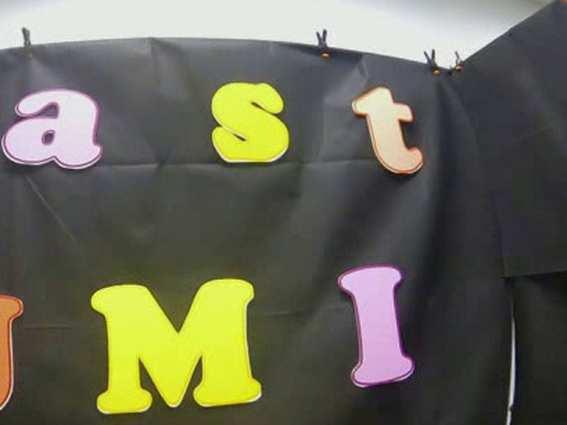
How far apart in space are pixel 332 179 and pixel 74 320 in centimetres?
67.0

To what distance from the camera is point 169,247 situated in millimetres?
860

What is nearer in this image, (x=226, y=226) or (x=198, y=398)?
(x=198, y=398)

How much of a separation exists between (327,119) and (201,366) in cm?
73.8

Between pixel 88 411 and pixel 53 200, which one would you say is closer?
pixel 88 411

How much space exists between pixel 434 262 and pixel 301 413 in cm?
51.3

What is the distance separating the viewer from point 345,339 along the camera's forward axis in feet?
3.033

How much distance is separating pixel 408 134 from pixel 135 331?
2.924 feet

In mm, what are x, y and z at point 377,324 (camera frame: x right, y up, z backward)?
(222, -269, -957)

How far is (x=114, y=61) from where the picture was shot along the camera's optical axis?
967 millimetres

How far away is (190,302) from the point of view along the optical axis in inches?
33.11

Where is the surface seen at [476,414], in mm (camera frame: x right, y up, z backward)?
(512, -497, -911)

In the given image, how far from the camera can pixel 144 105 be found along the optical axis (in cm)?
95.2

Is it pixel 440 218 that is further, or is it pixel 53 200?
pixel 440 218

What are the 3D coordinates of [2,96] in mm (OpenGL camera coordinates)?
(-597, 334, -831)

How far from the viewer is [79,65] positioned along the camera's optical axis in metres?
0.929

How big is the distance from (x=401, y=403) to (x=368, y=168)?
2.059 feet

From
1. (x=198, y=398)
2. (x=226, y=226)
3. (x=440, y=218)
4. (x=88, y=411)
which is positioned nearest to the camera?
(x=88, y=411)

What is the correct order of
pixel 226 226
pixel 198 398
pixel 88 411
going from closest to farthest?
pixel 88 411 → pixel 198 398 → pixel 226 226

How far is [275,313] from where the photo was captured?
2.958 feet

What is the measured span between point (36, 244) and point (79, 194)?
14.7 cm

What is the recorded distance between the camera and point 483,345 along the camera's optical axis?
3.182ft

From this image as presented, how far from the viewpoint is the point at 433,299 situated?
3.381 feet
